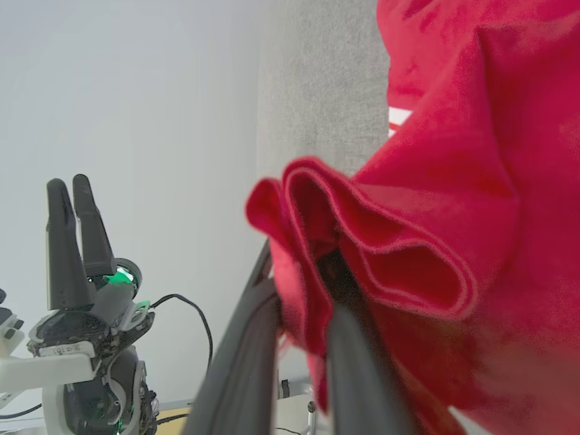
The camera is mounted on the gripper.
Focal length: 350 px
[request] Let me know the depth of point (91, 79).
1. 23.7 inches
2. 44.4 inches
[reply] 1
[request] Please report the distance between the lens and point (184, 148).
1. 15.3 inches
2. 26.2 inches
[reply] 2
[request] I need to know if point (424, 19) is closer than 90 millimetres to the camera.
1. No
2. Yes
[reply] 1
